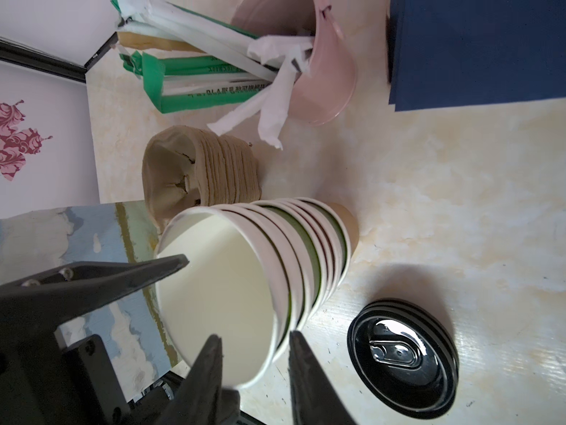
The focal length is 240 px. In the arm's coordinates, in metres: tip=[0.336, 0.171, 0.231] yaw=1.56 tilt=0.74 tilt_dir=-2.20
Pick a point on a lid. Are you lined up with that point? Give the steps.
Lid: pixel (402, 350)
Where the gripper would land if it went straight down: (300, 311)
Gap right in the picture ≈ 0.032 m
Gap up in the picture ≈ -0.087 m
Picture right, in the arm's axes = (cos(yaw), sin(yaw)) = (cos(1.56), sin(1.56)) = (0.011, 1.000)
Picture up, in the arm's axes = (-sin(yaw), cos(yaw)) = (-1.000, 0.011)
Move = gap right × picture right + gap up × picture up = 0.032 × (0.011, 1.000) + (-0.087) × (-1.000, 0.011) = (0.087, 0.031) m
Goal = tip + move = (0.336, 0.171) + (0.087, 0.031) = (0.423, 0.202) m
Distance to move = √(0.087² + 0.031²) = 0.092 m
Lined up (within 0.02 m)? 0.092 ≥ 0.02, so no
